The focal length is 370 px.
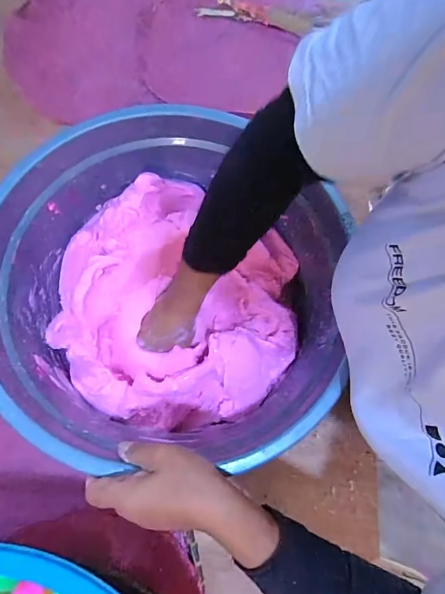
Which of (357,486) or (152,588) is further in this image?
(357,486)

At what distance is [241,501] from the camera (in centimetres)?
30.3

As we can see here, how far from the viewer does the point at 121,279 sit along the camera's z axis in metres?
0.485

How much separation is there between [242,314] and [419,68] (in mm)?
343

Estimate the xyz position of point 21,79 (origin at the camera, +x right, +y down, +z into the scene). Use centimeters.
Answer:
(-35.4, -38.3, 65.0)

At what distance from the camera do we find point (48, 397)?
396 millimetres

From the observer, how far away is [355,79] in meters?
0.203

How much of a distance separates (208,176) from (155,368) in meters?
0.276

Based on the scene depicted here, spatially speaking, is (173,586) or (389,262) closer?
(389,262)

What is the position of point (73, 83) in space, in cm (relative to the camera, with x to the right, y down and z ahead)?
(-26.1, -37.6, 64.8)

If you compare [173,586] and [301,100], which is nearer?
[301,100]

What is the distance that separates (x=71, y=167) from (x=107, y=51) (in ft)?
1.183

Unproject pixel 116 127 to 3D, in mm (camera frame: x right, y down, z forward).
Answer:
(-128, -205, 445)

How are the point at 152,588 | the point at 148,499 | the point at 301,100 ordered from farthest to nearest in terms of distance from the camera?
the point at 152,588 → the point at 148,499 → the point at 301,100

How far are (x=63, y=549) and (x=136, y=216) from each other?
420mm

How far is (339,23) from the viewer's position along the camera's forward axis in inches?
9.04

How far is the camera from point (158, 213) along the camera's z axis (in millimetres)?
507

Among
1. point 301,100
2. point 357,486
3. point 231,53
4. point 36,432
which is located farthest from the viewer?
point 231,53

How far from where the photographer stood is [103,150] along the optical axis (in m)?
0.461

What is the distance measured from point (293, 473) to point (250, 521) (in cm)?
22.1

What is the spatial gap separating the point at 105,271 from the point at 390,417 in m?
0.368

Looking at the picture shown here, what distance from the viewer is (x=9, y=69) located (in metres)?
0.655

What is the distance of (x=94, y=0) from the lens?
681 mm
